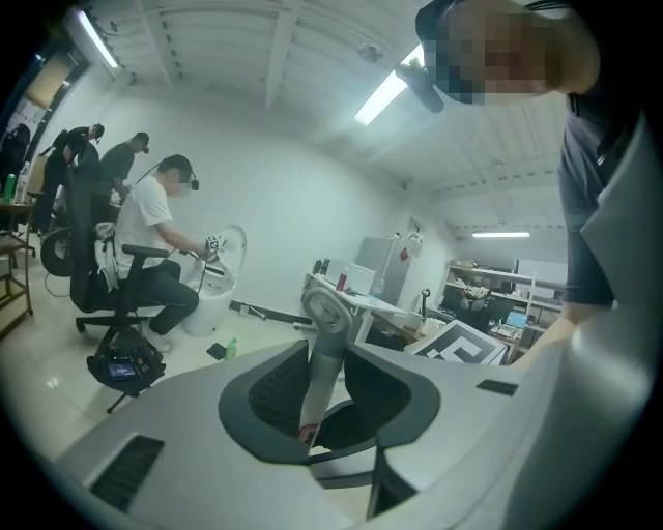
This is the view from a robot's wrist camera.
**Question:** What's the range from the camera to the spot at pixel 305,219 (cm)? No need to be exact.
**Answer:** 201 cm

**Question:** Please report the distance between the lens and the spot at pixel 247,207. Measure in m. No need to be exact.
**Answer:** 1.73 m

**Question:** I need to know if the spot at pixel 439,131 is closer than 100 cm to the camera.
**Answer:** no

